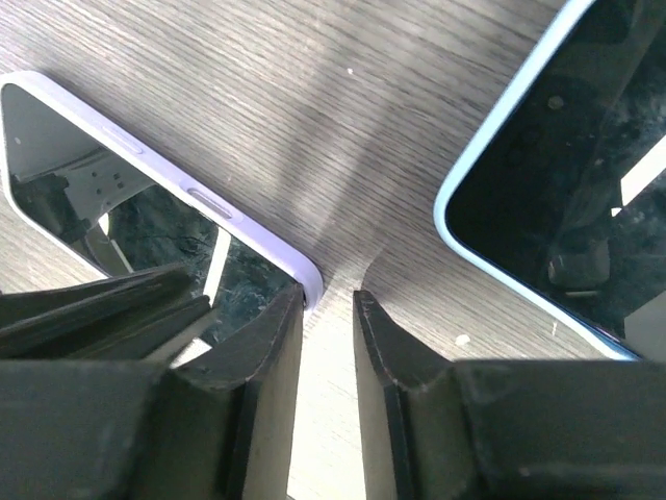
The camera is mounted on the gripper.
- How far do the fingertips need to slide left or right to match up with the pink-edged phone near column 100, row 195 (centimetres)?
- Best guess: 9.5 centimetres left.
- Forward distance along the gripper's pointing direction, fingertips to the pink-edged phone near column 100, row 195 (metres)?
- Around 0.043 metres to go.
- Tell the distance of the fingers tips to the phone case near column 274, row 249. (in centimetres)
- It measures 2.6 centimetres.
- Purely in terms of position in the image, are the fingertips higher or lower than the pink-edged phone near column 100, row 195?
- In the image, the fingertips appear lower than the pink-edged phone near column 100, row 195.
